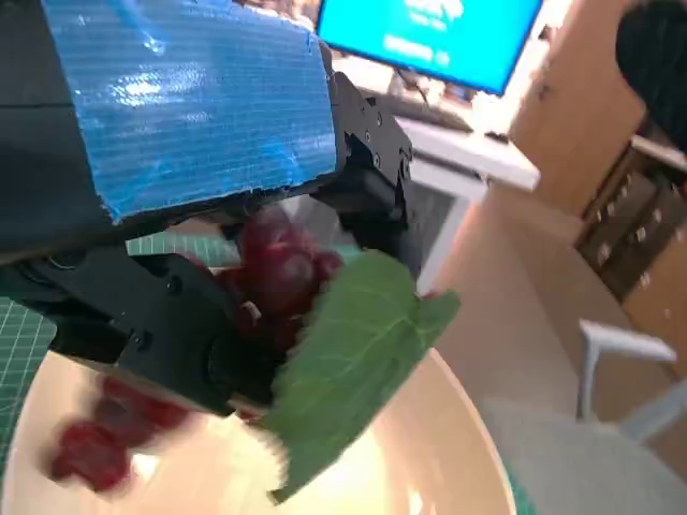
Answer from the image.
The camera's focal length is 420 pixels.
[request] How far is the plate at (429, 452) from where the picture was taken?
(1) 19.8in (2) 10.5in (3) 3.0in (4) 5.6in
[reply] 2
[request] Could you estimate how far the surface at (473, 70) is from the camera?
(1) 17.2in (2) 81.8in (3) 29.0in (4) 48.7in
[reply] 4
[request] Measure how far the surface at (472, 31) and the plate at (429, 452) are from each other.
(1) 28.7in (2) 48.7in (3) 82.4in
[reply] 2
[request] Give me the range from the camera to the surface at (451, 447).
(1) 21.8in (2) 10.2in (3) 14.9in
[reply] 2
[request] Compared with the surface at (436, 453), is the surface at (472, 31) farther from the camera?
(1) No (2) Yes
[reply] 2
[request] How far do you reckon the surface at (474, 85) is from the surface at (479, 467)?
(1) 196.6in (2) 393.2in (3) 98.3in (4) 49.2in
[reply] 4
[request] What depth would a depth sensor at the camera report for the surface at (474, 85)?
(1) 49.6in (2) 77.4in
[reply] 1
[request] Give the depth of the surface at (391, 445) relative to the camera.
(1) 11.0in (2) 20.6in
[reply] 1
